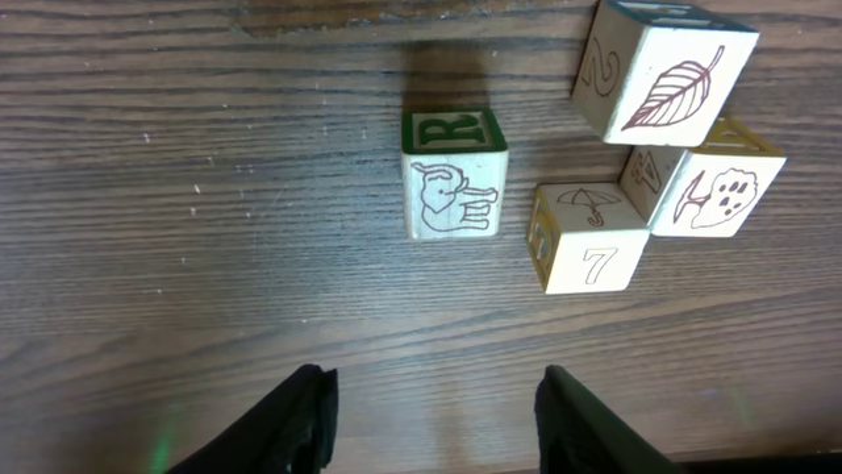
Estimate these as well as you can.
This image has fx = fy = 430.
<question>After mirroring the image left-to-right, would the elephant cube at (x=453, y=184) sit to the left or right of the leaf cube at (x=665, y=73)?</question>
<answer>right</answer>
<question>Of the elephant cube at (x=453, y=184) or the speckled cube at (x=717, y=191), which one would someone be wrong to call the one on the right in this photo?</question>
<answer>the elephant cube</answer>
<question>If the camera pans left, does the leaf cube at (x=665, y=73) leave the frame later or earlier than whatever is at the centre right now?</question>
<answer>earlier</answer>
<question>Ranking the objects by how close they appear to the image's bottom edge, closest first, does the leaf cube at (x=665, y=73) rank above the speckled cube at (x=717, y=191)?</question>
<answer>no</answer>
